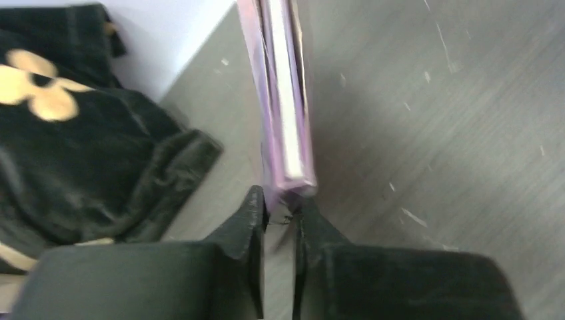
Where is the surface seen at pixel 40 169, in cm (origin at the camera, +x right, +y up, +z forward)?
(-23.3, -0.7, 27.4)

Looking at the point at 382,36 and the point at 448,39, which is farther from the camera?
the point at 382,36

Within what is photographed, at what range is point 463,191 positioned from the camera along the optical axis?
0.558 feet

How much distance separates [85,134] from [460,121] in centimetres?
35.0

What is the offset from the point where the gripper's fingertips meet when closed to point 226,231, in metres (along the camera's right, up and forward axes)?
(-0.015, -0.004, -0.060)

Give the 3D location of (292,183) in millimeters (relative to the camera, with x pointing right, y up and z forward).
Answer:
(4, -7, 96)

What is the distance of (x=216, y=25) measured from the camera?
0.465 m

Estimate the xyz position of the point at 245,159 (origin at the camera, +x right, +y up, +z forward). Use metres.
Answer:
(-0.038, 0.002, 0.300)

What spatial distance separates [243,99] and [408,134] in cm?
20.0

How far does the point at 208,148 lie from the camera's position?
324 millimetres

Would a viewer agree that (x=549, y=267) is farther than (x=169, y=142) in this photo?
No

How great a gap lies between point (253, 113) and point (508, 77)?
0.225 metres

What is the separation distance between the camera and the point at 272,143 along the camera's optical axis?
99mm

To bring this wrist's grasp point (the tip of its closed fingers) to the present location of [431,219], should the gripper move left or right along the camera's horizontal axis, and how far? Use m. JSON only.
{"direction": "right", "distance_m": 0.094}

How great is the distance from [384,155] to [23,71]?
37.5 centimetres

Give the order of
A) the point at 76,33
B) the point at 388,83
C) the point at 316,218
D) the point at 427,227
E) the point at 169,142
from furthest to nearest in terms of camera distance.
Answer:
the point at 76,33, the point at 169,142, the point at 388,83, the point at 427,227, the point at 316,218

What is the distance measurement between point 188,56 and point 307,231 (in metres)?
0.473

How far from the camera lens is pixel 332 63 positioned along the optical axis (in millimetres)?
275

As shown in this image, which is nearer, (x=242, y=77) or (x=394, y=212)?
(x=394, y=212)

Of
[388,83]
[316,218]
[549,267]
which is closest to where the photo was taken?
[316,218]

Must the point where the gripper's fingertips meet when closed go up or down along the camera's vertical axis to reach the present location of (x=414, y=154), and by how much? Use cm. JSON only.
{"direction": "up", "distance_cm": 2.3}

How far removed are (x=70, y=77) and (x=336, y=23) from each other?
330mm

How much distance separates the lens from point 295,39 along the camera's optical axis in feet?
0.341

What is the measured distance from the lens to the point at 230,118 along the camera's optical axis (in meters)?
0.343

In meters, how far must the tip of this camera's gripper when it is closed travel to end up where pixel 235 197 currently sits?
0.147

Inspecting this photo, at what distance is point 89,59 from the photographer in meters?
0.392

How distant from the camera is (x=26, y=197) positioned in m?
0.270
